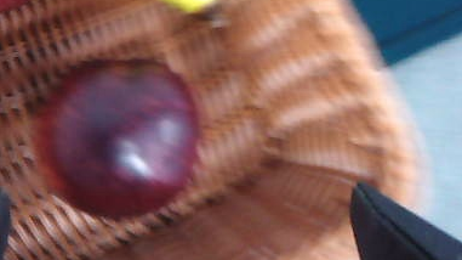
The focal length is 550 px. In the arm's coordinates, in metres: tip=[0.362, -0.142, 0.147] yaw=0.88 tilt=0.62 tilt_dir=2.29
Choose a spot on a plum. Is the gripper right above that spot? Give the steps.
Plum: at (119, 135)
Spot straight below the gripper: (165, 206)
Gap right in the picture ≈ -0.015 m
Gap up in the picture ≈ 0.021 m
Picture right, in the arm's axes = (cos(yaw), sin(yaw)) = (cos(0.88), sin(0.88)) = (0.637, 0.771)
Picture up, in the arm's axes = (-sin(yaw), cos(yaw)) = (-0.771, 0.637)
Move = gap right * picture right + gap up * picture up = -0.015 * (0.637, 0.771) + 0.021 * (-0.771, 0.637) = (-0.026, 0.002) m
Target = tip + move = (0.362, -0.142) + (-0.026, 0.002) = (0.336, -0.140) m
Distance to move = sqrt((-0.026)^2 + 0.002^2) = 0.026 m
Lined up (within 0.02 m)? 0.026 >= 0.02, so no
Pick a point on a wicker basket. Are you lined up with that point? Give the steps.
Wicker basket: at (295, 83)
Spot straight below the gripper: (165, 206)
Gap right in the picture ≈ 0.057 m
Gap up in the picture ≈ 0.049 m
Picture right, in the arm's axes = (cos(yaw), sin(yaw)) = (cos(0.88), sin(0.88)) = (0.637, 0.771)
Picture up, in the arm's axes = (-sin(yaw), cos(yaw)) = (-0.771, 0.637)
Move = gap right * picture right + gap up * picture up = 0.057 * (0.637, 0.771) + 0.049 * (-0.771, 0.637) = (-0.001, 0.075) m
Target = tip + move = (0.362, -0.142) + (-0.001, 0.075) = (0.361, -0.067) m
Distance to move = sqrt((-0.001)^2 + 0.075^2) = 0.075 m
Lined up (within 0.02 m)? 0.075 >= 0.02, so no
